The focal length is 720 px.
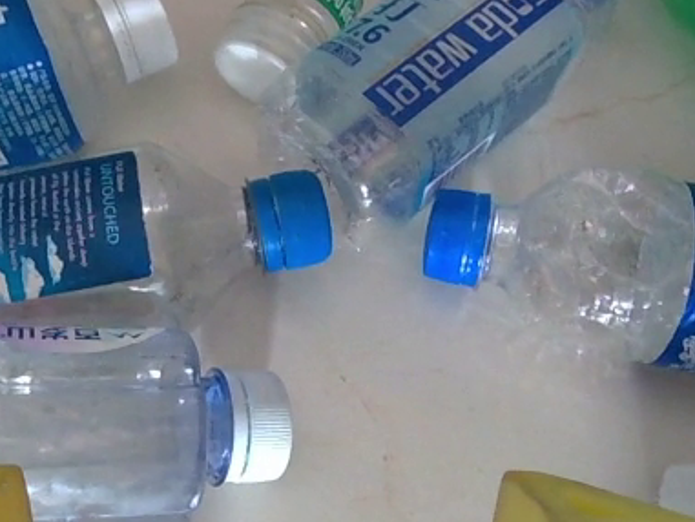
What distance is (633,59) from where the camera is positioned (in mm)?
299

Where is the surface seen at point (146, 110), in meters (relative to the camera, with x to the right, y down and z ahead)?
(-0.078, -0.059, 0.271)

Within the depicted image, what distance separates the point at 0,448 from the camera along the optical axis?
15.7cm

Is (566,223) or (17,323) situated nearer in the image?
(17,323)

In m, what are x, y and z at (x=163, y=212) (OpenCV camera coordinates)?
(-0.051, -0.013, 0.194)

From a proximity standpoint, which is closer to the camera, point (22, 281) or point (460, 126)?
point (22, 281)

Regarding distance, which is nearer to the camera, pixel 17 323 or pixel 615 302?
pixel 17 323

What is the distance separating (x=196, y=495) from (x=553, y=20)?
177mm

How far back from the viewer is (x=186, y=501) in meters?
0.178

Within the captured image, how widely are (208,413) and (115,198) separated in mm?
64

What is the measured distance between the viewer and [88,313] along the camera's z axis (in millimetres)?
186

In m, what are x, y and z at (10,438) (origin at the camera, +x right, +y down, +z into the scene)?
(-0.078, 0.042, 0.158)

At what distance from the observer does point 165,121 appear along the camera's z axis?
26.9 centimetres

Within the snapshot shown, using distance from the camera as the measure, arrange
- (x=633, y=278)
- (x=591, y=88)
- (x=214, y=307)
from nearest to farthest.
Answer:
(x=633, y=278) → (x=214, y=307) → (x=591, y=88)

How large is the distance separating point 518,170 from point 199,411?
154mm

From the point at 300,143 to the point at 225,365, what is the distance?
0.076 metres

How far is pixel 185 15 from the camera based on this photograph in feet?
0.957

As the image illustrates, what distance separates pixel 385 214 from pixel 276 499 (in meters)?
0.093

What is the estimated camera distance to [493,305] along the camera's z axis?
25.0cm

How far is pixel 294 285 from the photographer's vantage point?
247mm

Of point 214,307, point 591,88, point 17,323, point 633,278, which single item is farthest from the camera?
point 591,88

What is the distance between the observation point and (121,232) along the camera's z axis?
0.189m

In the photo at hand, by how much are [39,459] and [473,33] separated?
17.3 cm
